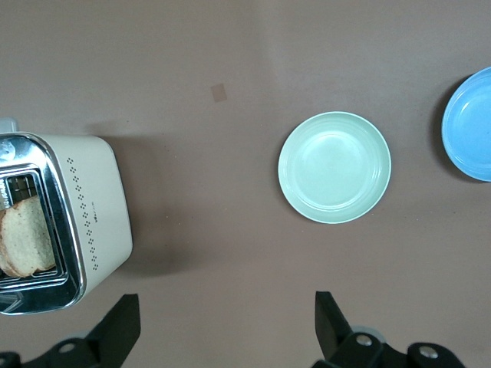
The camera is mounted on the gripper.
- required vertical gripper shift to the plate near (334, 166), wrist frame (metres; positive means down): -0.066
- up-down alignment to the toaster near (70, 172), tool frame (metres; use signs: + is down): -0.061
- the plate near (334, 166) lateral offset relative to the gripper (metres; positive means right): 0.168
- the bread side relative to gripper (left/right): left
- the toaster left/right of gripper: left
